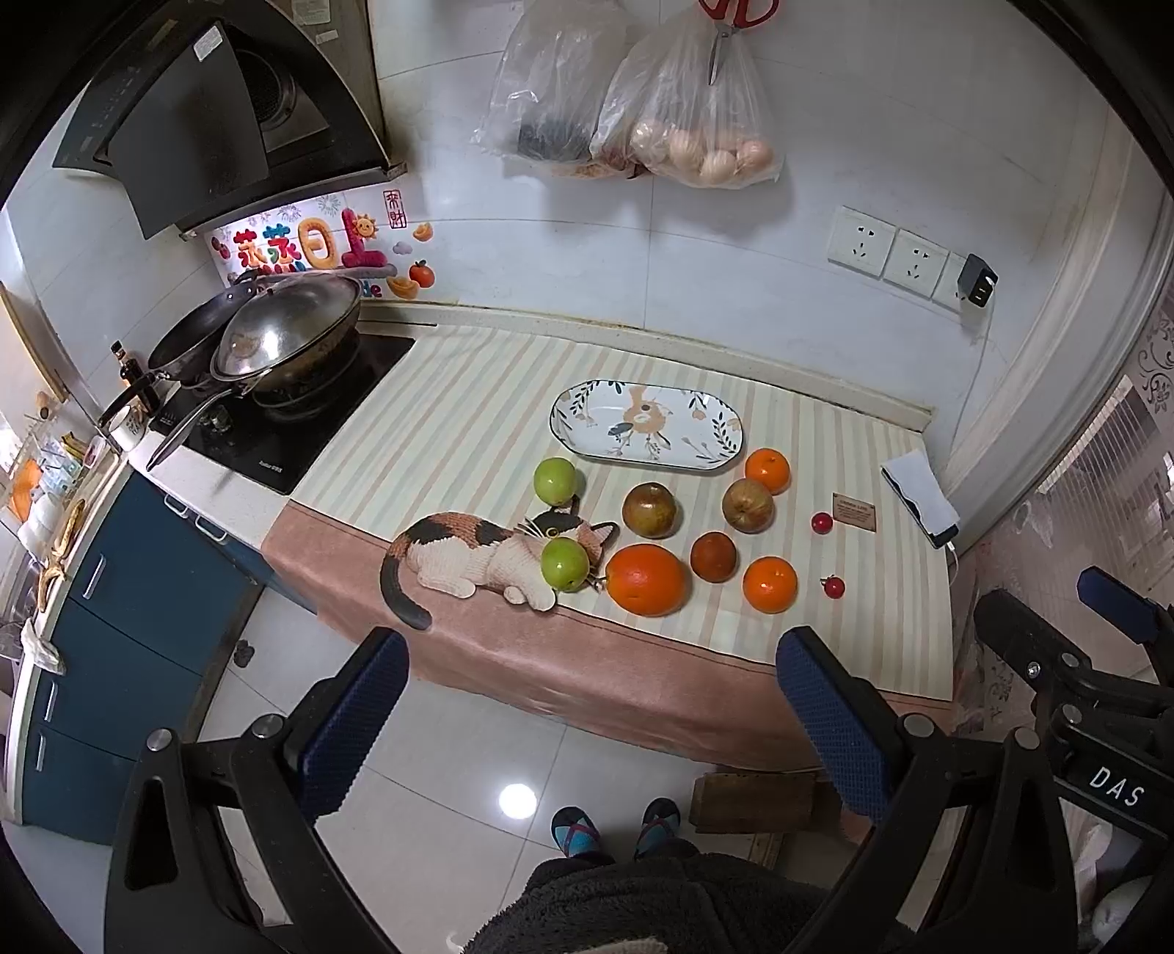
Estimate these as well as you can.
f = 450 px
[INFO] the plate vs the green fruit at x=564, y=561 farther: the plate
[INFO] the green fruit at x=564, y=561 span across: 5.3 centimetres
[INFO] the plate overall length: 28.2 centimetres
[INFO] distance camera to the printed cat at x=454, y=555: 54.3 centimetres
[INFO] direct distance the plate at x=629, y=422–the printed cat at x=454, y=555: 31.6 centimetres
